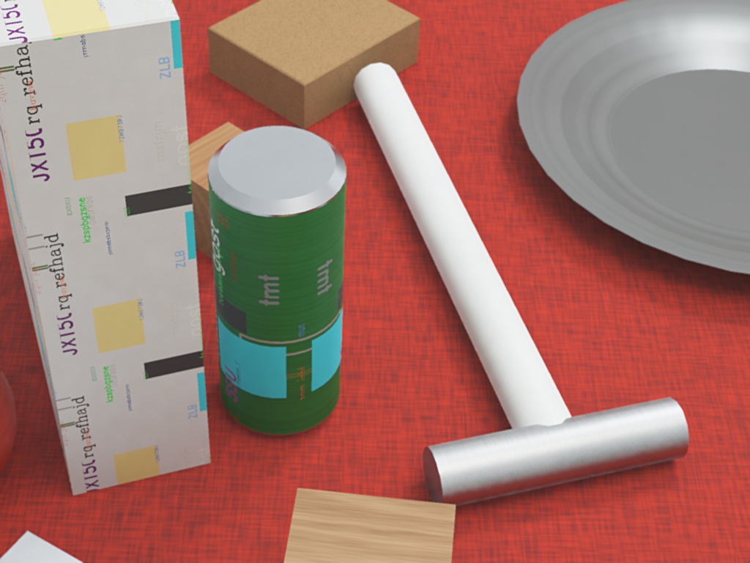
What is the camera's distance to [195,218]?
0.68 meters

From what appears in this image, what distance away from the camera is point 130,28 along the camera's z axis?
17.21 inches

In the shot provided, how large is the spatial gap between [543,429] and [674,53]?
327 mm

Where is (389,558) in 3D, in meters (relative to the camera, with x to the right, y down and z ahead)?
(0.005, 0.098, 0.491)

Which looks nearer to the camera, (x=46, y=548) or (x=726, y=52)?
(x=46, y=548)

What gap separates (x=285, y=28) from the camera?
78.2 centimetres

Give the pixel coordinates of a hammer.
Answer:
[502, 343]

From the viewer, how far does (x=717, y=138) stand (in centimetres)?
76.7

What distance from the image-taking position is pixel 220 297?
561 millimetres

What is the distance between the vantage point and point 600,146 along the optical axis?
0.75 m

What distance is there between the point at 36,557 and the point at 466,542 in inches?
6.75

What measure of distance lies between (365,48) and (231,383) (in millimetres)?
255

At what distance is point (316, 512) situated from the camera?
1.655ft

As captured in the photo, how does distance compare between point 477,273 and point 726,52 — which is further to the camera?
point 726,52

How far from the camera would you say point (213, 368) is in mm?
634

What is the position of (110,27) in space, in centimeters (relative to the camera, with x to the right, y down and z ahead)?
(-8.3, -8.0, 43.5)

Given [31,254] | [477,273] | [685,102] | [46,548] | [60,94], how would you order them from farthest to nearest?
[685,102] → [477,273] → [46,548] → [31,254] → [60,94]

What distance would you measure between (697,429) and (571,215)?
5.91 inches
